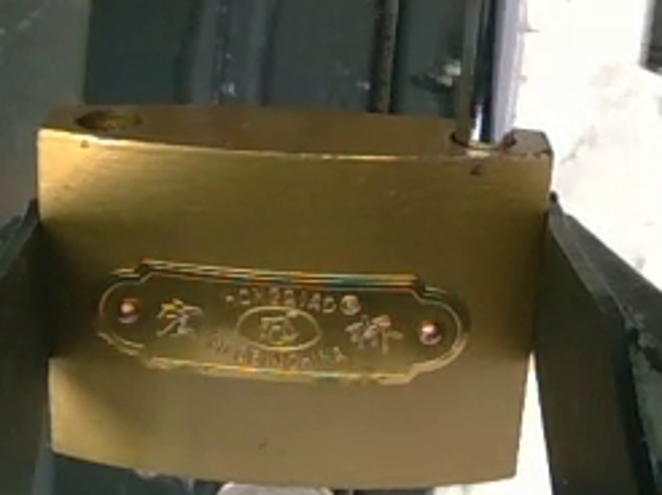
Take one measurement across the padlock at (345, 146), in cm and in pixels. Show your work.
Actual span ≈ 6.5 cm
Edge pixels: (38, 151), (547, 143)
Span in pixels = √((547 − 38)² + (151 − 143)²) = 509 px
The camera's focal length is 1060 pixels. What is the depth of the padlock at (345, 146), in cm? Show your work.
Distance = focal length × actual span / span in pixels = 1060 × 6.5 / 509 = 13.5 cm
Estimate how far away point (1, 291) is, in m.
0.116
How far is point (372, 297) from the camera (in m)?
0.135
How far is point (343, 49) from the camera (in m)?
0.382
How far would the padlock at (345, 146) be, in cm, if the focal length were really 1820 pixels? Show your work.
Distance = focal length × actual span / span in pixels = 1820 × 6.5 / 509 = 23.2 cm
